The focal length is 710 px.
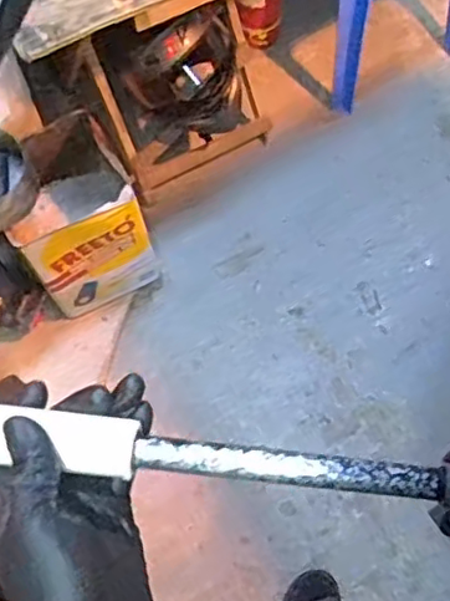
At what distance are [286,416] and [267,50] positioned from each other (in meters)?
0.988

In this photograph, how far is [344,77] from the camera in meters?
1.776

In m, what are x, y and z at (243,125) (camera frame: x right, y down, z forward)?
(0.052, -0.437, 1.791)

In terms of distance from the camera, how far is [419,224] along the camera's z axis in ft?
5.703

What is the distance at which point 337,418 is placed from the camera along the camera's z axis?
5.222 ft

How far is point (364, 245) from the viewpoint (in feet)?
5.718

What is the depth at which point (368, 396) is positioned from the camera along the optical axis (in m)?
1.602

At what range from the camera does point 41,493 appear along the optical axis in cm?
36.9

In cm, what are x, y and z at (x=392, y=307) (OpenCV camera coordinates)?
(40.4, 1.8, 166.5)

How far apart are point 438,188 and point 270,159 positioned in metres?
0.448

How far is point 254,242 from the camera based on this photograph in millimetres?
1822

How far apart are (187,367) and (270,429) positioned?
0.253 metres

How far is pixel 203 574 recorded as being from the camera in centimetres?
145.7

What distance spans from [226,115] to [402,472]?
134.8 centimetres

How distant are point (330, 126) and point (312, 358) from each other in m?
0.701

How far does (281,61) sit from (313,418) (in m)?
0.984

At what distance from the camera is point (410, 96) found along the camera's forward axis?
1.919 m

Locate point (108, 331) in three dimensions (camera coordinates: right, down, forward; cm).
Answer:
(-24.9, 7.0, 162.4)
